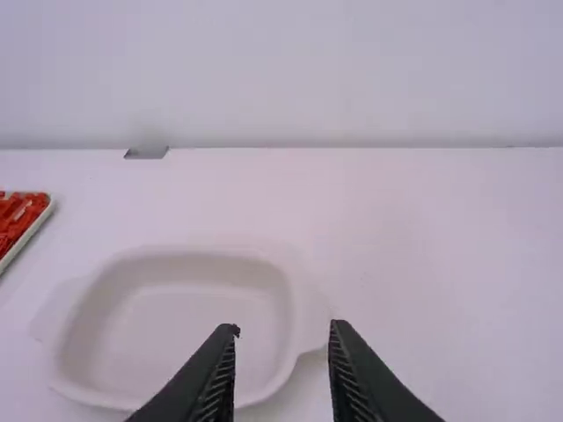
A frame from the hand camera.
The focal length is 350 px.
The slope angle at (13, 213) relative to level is 3 deg.
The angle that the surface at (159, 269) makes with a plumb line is 19 deg.
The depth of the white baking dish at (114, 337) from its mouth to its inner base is 1.5 in.
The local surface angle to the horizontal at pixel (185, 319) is 1 deg.
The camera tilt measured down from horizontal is 40 deg.
